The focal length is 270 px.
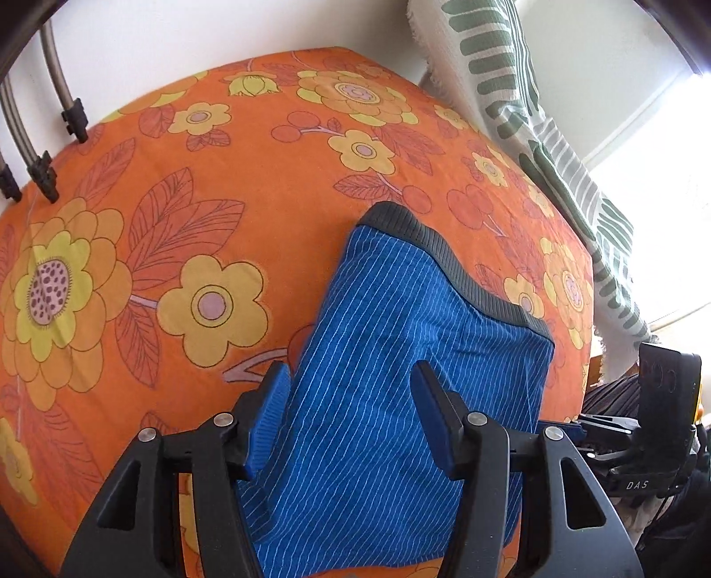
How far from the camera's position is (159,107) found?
0.638ft

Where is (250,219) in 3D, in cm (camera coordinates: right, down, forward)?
(-7.2, -5.4, 18.0)

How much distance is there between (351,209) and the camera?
0.692 feet

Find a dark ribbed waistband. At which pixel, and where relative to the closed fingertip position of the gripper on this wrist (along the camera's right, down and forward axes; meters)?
[445, 249], offset (0.070, -0.069, 0.064)

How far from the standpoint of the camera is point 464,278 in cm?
20.2

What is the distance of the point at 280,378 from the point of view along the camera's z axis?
102mm

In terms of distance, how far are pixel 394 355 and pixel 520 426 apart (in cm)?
12.7

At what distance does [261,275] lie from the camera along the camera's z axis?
168 millimetres

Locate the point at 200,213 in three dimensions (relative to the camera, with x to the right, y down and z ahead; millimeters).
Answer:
(-109, -59, 170)

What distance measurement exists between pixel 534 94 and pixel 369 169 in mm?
835

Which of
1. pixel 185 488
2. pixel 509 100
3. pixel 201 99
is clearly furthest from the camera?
pixel 509 100

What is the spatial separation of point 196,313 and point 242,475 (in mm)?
114

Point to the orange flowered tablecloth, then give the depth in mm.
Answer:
(178, 200), 167 mm

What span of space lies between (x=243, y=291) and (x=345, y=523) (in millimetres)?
153

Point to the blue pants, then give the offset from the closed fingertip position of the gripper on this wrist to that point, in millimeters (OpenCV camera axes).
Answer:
[400, 356], offset (28, 0, 22)

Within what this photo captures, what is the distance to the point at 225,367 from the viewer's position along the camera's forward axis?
14.2 cm

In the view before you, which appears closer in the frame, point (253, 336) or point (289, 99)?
point (253, 336)

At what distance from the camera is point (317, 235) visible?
19.2 centimetres

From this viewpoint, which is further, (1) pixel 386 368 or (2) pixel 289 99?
(2) pixel 289 99

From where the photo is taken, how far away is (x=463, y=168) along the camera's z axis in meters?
0.299
